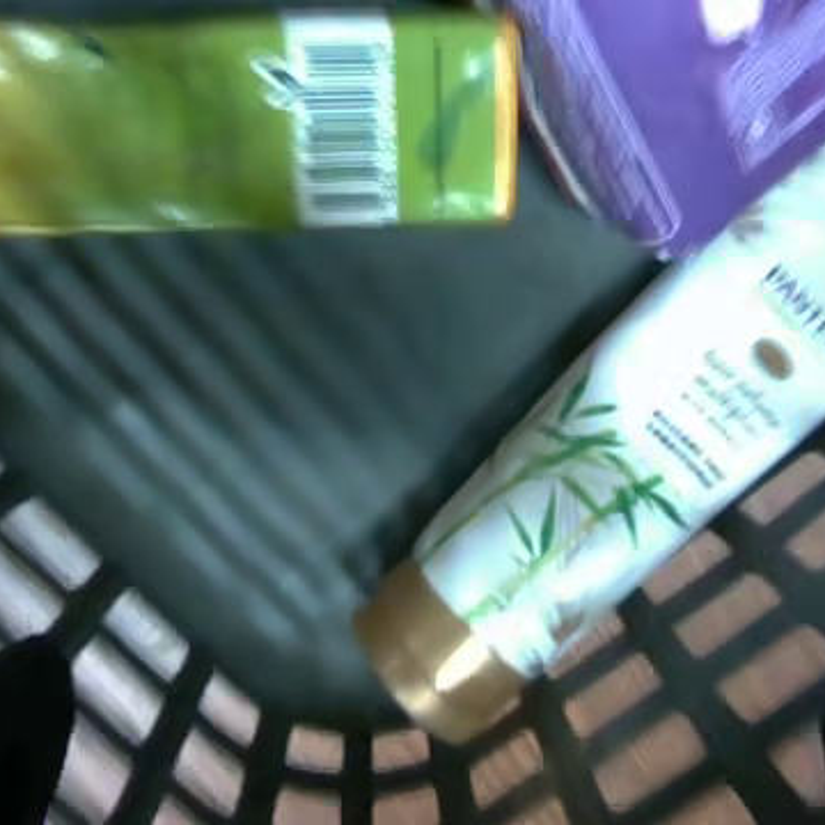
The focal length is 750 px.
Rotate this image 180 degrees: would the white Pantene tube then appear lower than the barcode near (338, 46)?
no
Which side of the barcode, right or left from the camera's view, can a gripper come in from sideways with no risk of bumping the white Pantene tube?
left
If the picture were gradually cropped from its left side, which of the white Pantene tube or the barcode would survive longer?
the white Pantene tube
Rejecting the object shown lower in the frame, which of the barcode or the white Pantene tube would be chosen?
the barcode
